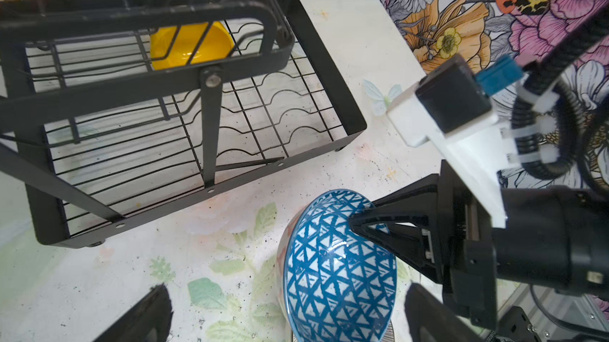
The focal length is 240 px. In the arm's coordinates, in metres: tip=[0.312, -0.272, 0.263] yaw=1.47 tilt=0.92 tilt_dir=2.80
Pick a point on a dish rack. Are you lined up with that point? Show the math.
Dish rack: pixel (88, 88)
Going straight down, the gripper lands at: (232, 285)
Gap right in the image: about -0.087 m
Gap up in the image: about 0.078 m
Image right, in the arm's axes = (cos(yaw), sin(yaw)) = (cos(1.47), sin(1.47)) = (0.101, 0.995)
Image up, in the arm's axes = (-sin(yaw), cos(yaw)) = (-0.995, 0.101)
Move = gap right * image right + gap up * image up = -0.087 * (0.101, 0.995) + 0.078 * (-0.995, 0.101) = (-0.086, -0.079) m
New position = tip + move = (0.312, -0.272) + (-0.086, -0.079) = (0.226, -0.351) m
Length of the move = sqrt((-0.086)^2 + (-0.079)^2) = 0.117 m
Lined up (within 0.02 m)? 0.117 >= 0.02, so no
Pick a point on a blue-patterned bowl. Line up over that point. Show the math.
Blue-patterned bowl: pixel (339, 285)
Going straight down, the gripper lands at: (232, 285)
Gap right in the image: about 0.088 m
Gap up in the image: about 0.001 m
Image right, in the arm's axes = (cos(yaw), sin(yaw)) = (cos(1.47), sin(1.47)) = (0.101, 0.995)
Image up, in the arm's axes = (-sin(yaw), cos(yaw)) = (-0.995, 0.101)
Move = gap right * image right + gap up * image up = 0.088 * (0.101, 0.995) + 0.001 * (-0.995, 0.101) = (0.008, 0.088) m
New position = tip + move = (0.312, -0.272) + (0.008, 0.088) = (0.320, -0.184) m
Length of the move = sqrt(0.008^2 + 0.088^2) = 0.088 m
Lined up to begin with (within 0.02 m)? 0.088 >= 0.02, so no
